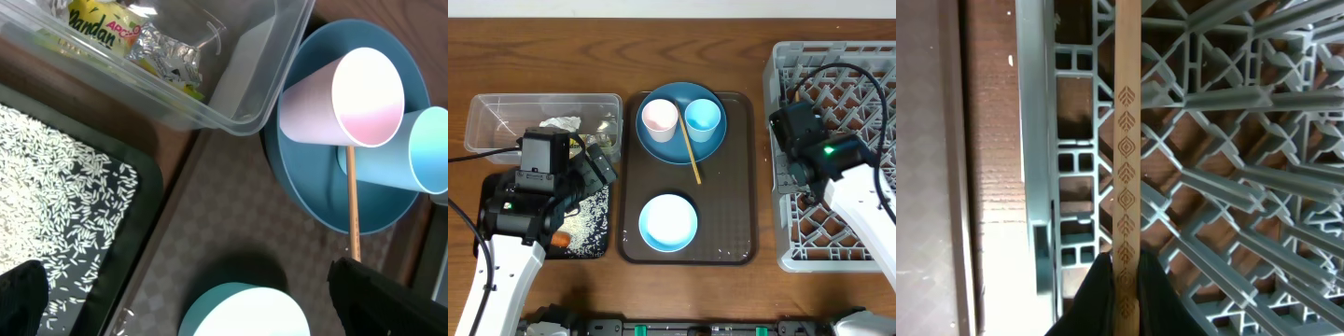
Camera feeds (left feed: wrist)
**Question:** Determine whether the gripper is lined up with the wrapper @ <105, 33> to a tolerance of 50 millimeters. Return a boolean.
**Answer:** False

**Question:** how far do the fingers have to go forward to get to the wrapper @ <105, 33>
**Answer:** 185 millimeters.

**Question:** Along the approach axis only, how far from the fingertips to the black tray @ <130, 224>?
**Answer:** 135 millimeters.

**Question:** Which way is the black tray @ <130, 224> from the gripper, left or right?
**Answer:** I'm going with left.

